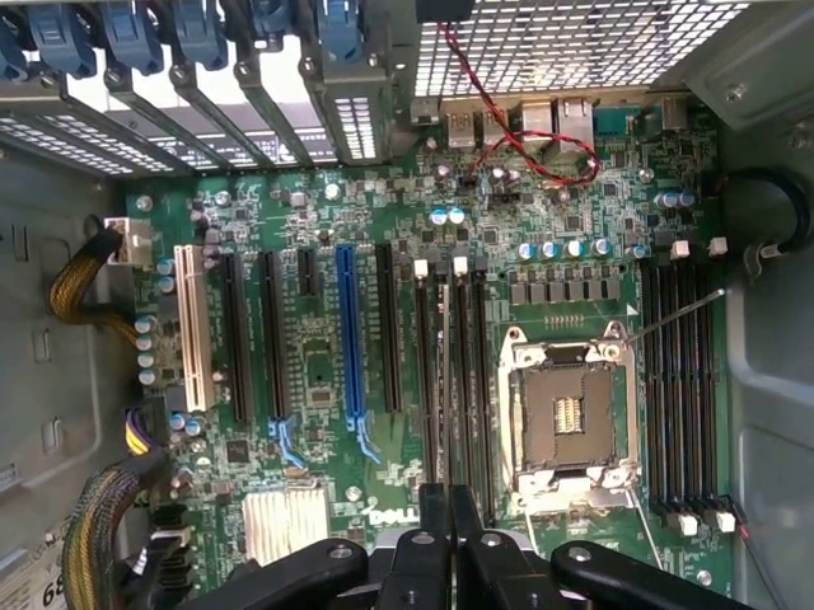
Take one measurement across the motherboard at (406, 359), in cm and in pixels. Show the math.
True size: about 32.0 cm
Edge pixels: (142, 369), (724, 348)
Size in the image = sqrt((724 - 142)^2 + (369 - 348)^2) = 582 px
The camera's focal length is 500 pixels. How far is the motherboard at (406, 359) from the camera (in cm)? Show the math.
Distance = focal length * true size / size in the image = 500 * 32.0 / 582 = 27.5 cm
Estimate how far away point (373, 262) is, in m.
0.271
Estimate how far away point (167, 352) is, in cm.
26.9
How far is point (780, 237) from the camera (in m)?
0.237
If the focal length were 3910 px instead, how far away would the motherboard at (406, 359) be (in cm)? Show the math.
Distance = focal length * true size / size in the image = 3910 * 32.0 / 582 = 215.0 cm
